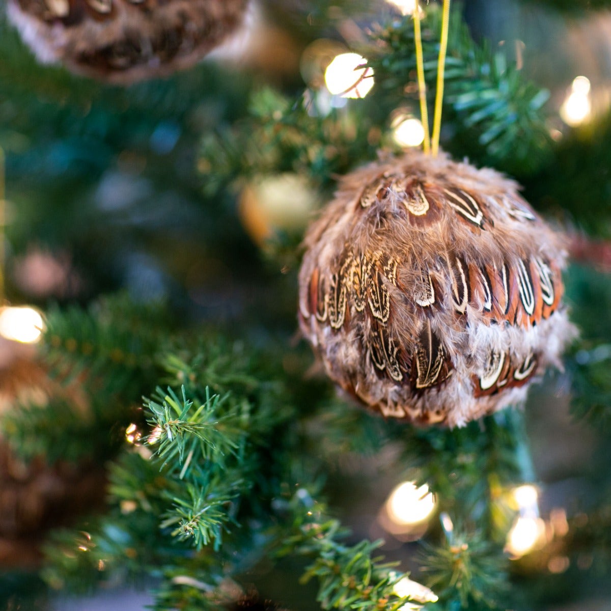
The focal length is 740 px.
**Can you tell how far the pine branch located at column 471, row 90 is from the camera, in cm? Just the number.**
23.5

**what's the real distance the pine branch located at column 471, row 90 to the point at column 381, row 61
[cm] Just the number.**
3.0

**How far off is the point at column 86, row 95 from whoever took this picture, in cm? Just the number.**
31.5

